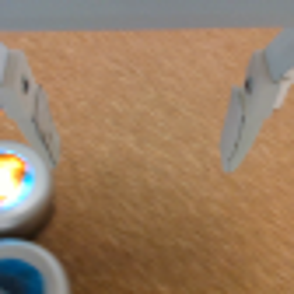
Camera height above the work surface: 10 inches.
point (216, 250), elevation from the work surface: 0 inches.
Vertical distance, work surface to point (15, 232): 1 inch.
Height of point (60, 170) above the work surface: 0 inches.
